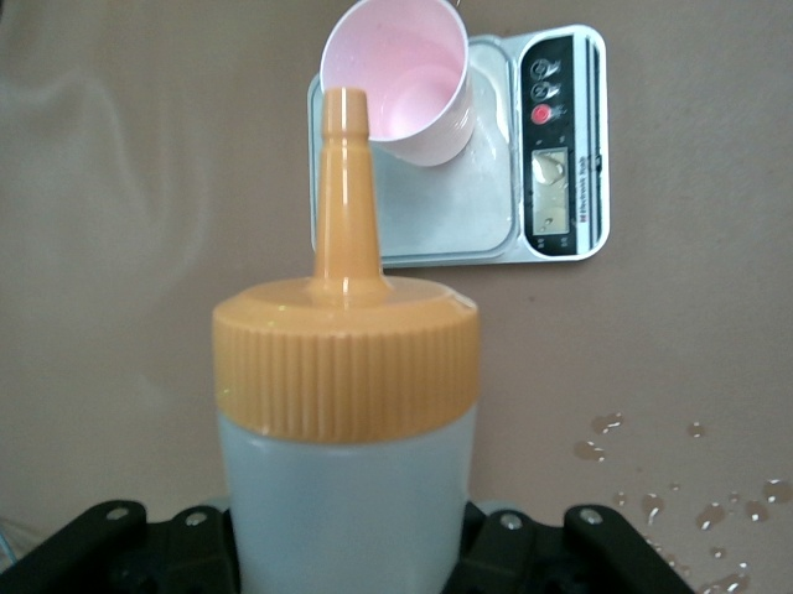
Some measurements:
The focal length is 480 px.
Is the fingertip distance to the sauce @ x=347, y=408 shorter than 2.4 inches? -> No.
